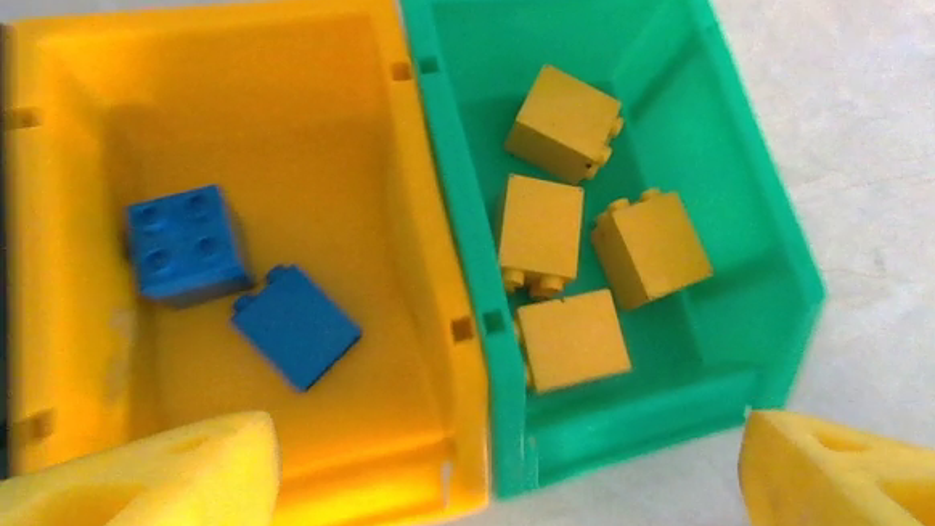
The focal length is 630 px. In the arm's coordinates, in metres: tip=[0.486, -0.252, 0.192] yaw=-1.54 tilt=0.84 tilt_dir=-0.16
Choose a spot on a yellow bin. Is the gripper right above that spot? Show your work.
Yellow bin: at (280, 102)
Spot straight below the gripper: (427, 449)
Gap right in the picture ≈ -0.064 m
Gap up in the picture ≈ 0.132 m
Picture right, in the arm's axes = (cos(yaw), sin(yaw)) = (cos(-1.54), sin(-1.54)) = (0.031, -1.000)
Picture up, in the arm's axes = (-sin(yaw), cos(yaw)) = (1.000, 0.031)
Move = gap right × picture right + gap up × picture up = -0.064 × (0.031, -1.000) + 0.132 × (1.000, 0.031) = (0.130, 0.068) m
New position = tip + move = (0.486, -0.252) + (0.130, 0.068) = (0.616, -0.184) m
Length of the move = √(0.130² + 0.068²) = 0.147 m
Lined up (within 0.02 m)? 0.147 ≥ 0.02, so no
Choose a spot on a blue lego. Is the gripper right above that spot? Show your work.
Blue lego: at (294, 325)
Spot straight below the gripper: (427, 449)
Gap right in the picture ≈ -0.050 m
Gap up in the picture ≈ 0.045 m
Picture right, in the arm's axes = (cos(yaw), sin(yaw)) = (cos(-1.54), sin(-1.54)) = (0.031, -1.000)
Picture up, in the arm's axes = (-sin(yaw), cos(yaw)) = (1.000, 0.031)
Move = gap right × picture right + gap up × picture up = -0.050 × (0.031, -1.000) + 0.045 × (1.000, 0.031) = (0.043, 0.051) m
New position = tip + move = (0.486, -0.252) + (0.043, 0.051) = (0.529, -0.201) m
Length of the move = √(0.043² + 0.051²) = 0.067 m
Lined up (within 0.02 m)? 0.067 ≥ 0.02, so no
